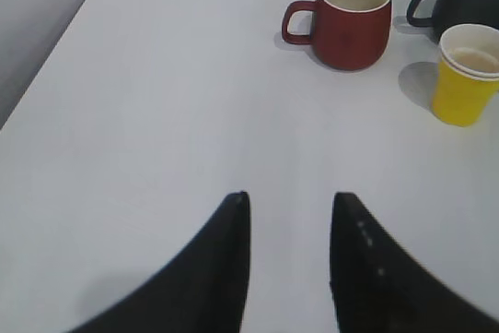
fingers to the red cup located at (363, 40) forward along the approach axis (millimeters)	363
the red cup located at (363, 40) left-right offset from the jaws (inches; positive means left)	-3.2
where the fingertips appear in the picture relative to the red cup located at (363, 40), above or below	below
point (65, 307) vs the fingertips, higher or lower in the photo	lower
